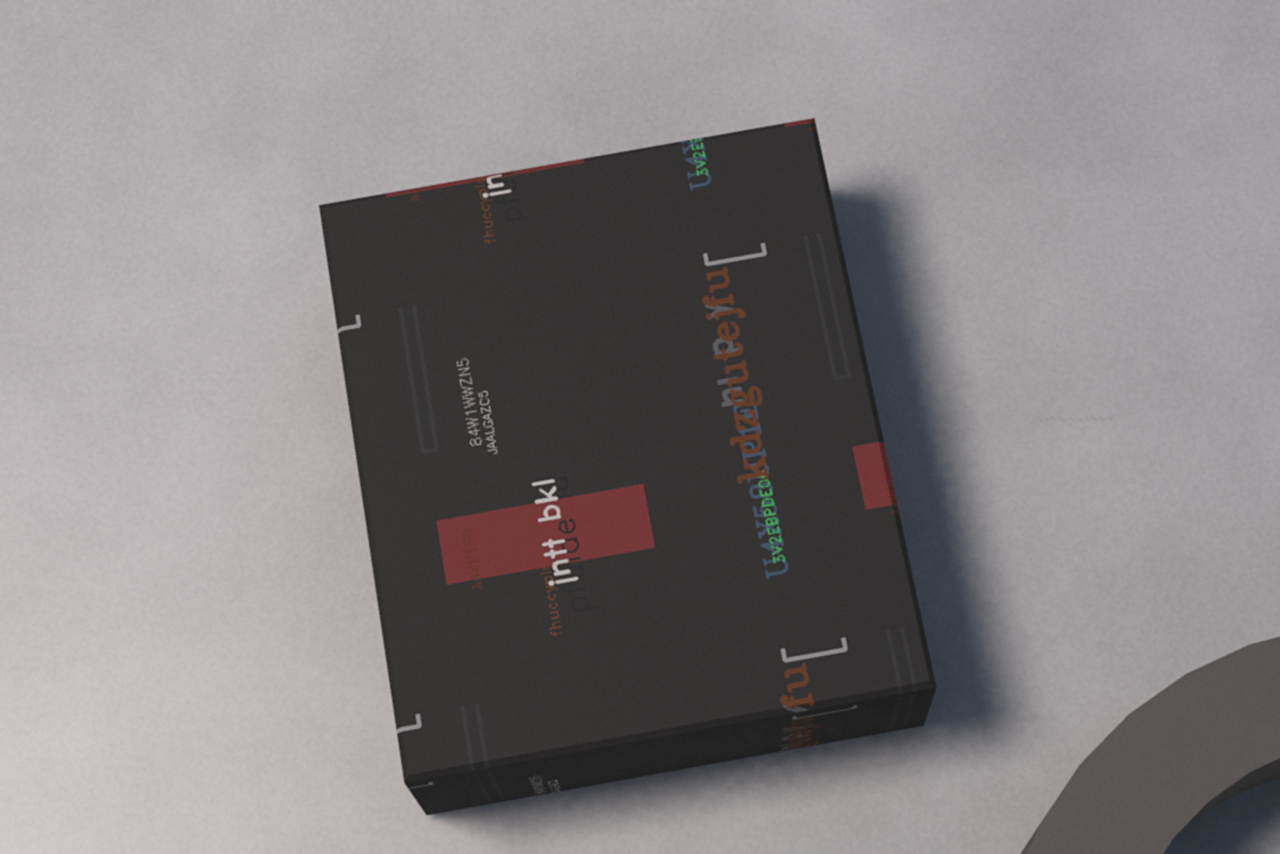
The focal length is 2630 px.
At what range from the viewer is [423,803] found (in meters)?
0.352

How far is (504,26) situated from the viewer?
39.7 cm

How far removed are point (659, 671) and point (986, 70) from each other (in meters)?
0.112

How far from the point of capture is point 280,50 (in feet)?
1.304

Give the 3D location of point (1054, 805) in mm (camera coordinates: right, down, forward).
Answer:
(53, 48, 334)

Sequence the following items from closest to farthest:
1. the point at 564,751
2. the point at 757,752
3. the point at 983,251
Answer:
the point at 564,751
the point at 757,752
the point at 983,251

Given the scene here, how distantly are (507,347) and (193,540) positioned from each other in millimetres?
57

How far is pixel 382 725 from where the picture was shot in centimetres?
36.5

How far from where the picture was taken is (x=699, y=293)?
0.355 metres

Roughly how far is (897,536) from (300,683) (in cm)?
8.7

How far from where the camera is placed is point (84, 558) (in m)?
0.374

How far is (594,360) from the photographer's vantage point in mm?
352

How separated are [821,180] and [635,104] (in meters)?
0.045

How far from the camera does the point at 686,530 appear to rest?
1.130 feet

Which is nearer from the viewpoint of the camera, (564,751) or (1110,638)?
(564,751)

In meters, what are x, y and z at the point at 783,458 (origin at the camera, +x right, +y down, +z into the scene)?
(0.019, 0.004, 0.347)

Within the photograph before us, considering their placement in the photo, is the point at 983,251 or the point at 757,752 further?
the point at 983,251

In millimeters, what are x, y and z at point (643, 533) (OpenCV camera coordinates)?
(0, 14, 345)

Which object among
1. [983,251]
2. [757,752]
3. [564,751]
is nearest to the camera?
[564,751]

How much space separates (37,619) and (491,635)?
73mm

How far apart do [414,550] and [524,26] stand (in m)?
0.094

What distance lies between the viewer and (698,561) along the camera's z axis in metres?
0.343
